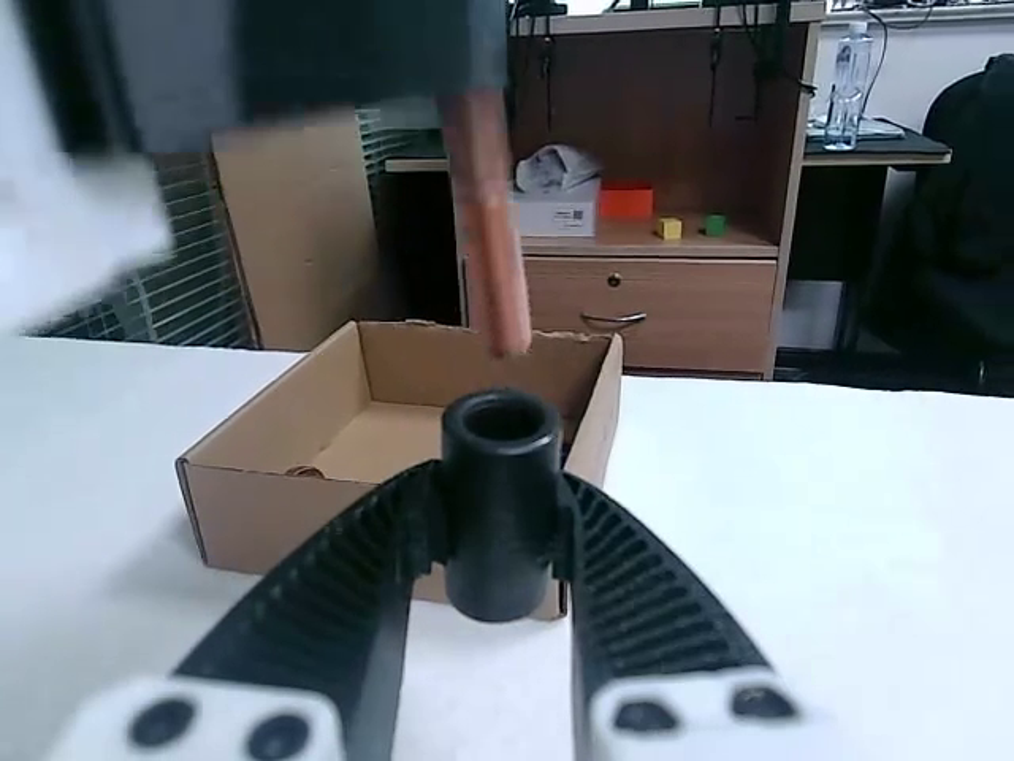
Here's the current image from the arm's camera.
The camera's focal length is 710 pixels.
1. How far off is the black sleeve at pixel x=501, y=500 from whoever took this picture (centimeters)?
12.3 cm
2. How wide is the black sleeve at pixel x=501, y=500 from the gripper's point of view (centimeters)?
2.1 cm
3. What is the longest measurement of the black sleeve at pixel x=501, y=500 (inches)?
1.7 in
